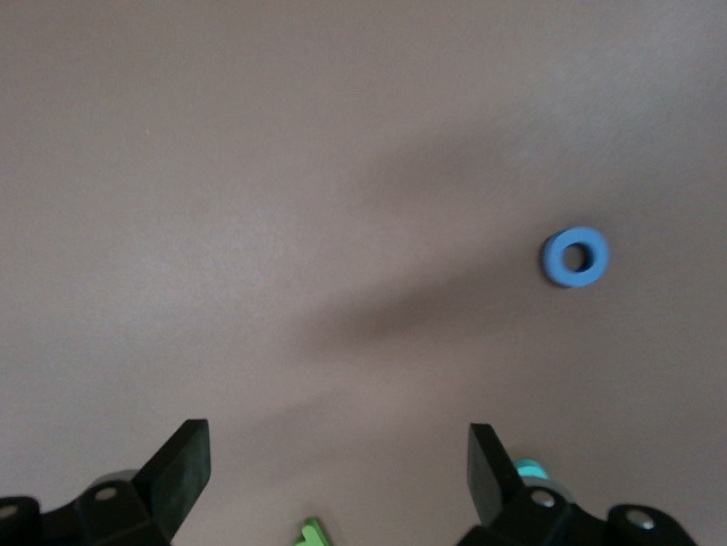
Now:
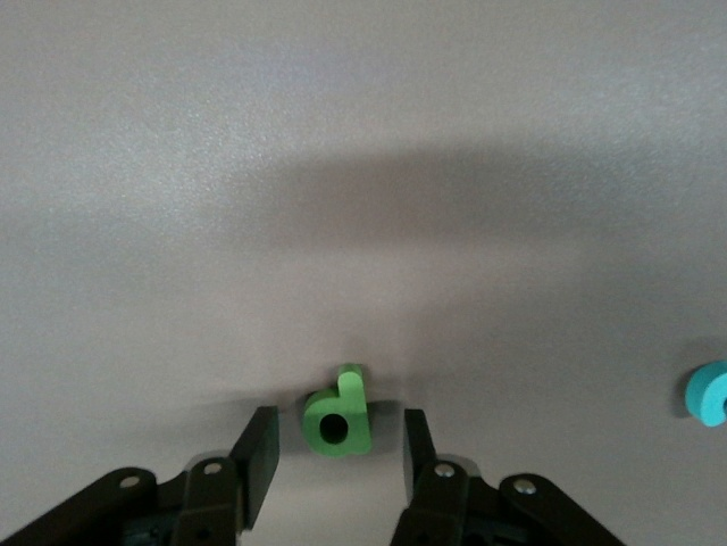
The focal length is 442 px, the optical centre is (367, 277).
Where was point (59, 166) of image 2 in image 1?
[128, 457]
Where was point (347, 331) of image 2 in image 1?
[293, 496]
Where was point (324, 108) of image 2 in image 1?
[244, 395]
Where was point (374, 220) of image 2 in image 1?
[287, 439]
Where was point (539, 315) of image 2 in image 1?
[390, 461]
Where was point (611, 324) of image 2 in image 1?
[432, 454]
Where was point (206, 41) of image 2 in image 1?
[180, 383]
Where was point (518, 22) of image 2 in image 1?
[323, 330]
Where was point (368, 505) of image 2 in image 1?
out of view
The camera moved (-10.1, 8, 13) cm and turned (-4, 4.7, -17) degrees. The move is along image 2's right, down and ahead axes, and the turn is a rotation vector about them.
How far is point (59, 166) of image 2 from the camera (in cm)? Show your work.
Same point in image 1: (128, 457)
Lens distortion: small
Without the rotation = (128, 457) rotated by (4, -4.7, 17) degrees = (45, 346)
Parallax in y = 346 - 166 = 180 px
Pixels from centre = 346 - 277 = 69 px
Depth = (focal length * move down - pixels from centre * move ahead) / parallax = (442 * 8 - 69 * 13) / 180 = (3536 - 897) / 180 = 2639 / 180 = 14.7 cm
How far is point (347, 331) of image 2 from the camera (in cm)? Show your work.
Same point in image 1: (293, 496)
Lens distortion: small
Without the rotation = (293, 496) rotated by (4, -4.7, 17) degrees = (202, 428)
Parallax in x = 202 - 347 = -145 px
Pixels from centre = 202 - 367 = -165 px
Depth = (focal length * move right - pixels from centre * move ahead) / parallax = (442 * (-10.1) - (-165) * 13) / (-145) = (-4464.2 - (-2145)) / (-145) = -2319.2 / (-145) = 16.0 cm
